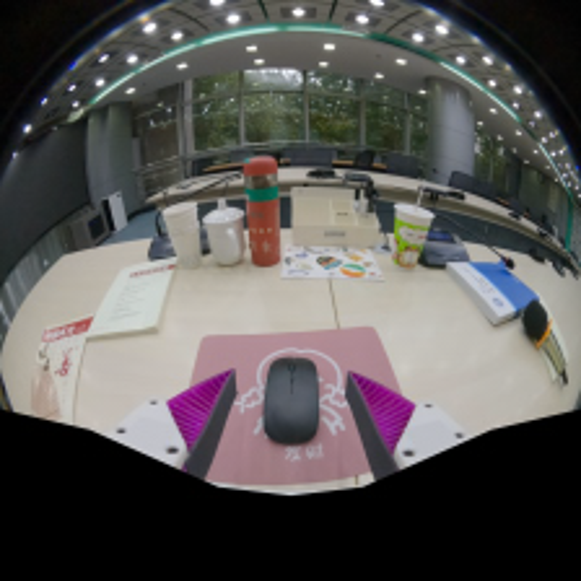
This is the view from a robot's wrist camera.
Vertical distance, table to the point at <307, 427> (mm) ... 24
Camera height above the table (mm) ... 246
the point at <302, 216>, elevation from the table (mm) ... 62
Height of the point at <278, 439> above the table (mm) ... 16
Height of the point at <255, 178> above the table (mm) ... 186
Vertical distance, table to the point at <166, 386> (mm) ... 0
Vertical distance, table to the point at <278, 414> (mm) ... 29
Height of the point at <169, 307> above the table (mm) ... 0
